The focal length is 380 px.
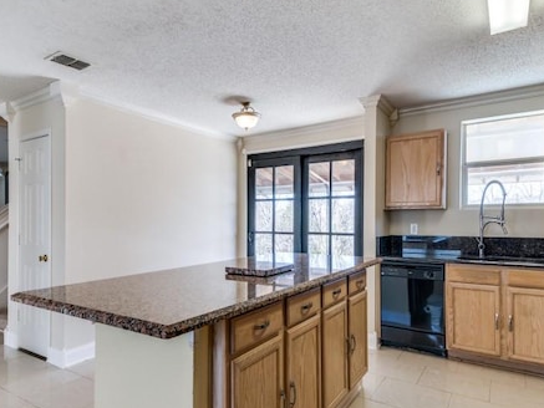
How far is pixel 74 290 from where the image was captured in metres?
1.48

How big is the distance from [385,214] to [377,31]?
2.01 metres

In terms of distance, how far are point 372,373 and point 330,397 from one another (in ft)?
3.68

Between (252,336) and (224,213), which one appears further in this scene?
(224,213)

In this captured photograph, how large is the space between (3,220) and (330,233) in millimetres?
4032

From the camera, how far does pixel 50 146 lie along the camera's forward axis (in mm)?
3307

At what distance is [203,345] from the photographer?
4.31ft

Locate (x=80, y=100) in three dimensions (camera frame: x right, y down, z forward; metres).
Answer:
(-1.74, -0.93, 3.35)

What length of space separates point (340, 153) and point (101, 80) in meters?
2.78

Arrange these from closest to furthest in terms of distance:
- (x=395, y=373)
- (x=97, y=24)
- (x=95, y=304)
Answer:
(x=95, y=304) → (x=97, y=24) → (x=395, y=373)

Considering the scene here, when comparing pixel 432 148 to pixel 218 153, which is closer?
pixel 432 148

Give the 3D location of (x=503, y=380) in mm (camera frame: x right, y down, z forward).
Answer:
(1799, 1389, 3061)

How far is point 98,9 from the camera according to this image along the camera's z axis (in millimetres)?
2100

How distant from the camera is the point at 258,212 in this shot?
531 cm

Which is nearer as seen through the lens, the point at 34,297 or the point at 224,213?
the point at 34,297

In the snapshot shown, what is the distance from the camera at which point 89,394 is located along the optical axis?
258cm

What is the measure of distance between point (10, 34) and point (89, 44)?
17.8 inches

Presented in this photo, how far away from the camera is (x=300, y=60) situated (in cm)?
289

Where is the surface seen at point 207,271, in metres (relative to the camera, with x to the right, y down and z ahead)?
(-0.38, 0.40, 2.16)

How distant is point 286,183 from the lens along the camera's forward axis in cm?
506

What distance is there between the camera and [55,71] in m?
2.91

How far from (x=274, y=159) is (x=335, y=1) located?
308 cm

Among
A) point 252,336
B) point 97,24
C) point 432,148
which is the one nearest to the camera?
point 252,336
